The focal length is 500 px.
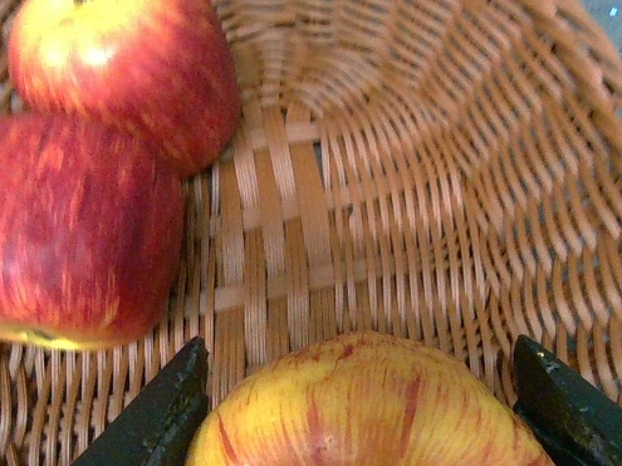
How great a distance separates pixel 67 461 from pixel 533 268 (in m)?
0.168

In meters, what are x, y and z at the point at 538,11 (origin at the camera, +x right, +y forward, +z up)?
(0.077, 0.172, 0.075)

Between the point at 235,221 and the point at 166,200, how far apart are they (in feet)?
0.160

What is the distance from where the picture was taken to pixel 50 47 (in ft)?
0.466

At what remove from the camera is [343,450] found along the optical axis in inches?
2.56

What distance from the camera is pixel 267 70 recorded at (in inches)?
8.73

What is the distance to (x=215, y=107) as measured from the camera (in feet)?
0.555

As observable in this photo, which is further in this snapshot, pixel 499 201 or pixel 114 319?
pixel 499 201

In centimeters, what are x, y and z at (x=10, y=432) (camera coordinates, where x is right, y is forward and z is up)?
(-9.7, 15.9, -6.5)

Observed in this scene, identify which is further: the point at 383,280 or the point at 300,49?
the point at 300,49

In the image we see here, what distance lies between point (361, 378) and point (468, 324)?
0.392ft

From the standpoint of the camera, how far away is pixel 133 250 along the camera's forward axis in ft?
0.438

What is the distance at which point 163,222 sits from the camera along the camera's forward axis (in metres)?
0.146

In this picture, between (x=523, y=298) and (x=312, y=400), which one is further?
(x=523, y=298)

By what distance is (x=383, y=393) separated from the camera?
6.9 cm

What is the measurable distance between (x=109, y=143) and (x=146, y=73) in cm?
2.5

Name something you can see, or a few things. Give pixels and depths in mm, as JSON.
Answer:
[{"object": "held apple", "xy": [373, 447], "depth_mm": 65}]

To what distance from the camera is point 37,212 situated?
121 millimetres
